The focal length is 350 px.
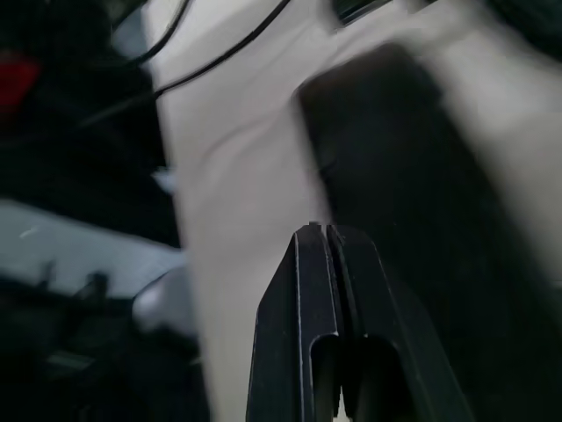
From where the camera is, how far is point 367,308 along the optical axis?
61 mm

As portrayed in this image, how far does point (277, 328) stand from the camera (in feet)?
0.200

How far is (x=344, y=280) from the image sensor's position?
0.068 meters

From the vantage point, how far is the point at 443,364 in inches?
2.20

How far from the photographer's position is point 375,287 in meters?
0.065

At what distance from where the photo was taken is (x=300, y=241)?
0.078 metres

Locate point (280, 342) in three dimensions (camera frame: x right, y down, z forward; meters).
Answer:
(0.001, 0.022, 0.059)

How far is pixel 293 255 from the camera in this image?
0.077m

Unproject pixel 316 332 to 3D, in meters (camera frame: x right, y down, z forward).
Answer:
(0.007, 0.020, 0.058)

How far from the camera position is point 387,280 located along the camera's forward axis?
0.067 m

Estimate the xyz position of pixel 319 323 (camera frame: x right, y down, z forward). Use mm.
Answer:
(7, 19, 60)

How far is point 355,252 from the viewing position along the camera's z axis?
73 mm
